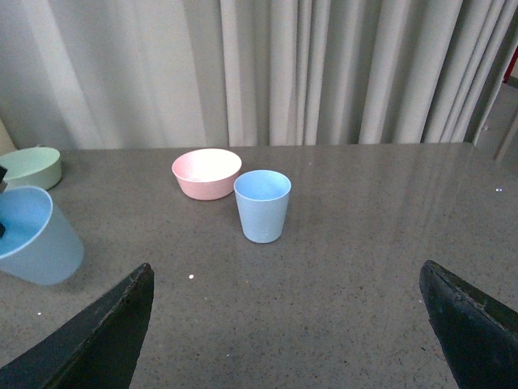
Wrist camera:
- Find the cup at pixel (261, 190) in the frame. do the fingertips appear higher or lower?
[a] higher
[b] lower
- b
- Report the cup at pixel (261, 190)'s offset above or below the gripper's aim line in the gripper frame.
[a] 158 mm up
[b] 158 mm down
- b
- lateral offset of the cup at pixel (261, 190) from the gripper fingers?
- 5 mm left
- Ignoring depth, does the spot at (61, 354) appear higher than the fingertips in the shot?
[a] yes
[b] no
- b
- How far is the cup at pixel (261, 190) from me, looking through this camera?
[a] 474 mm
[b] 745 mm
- a
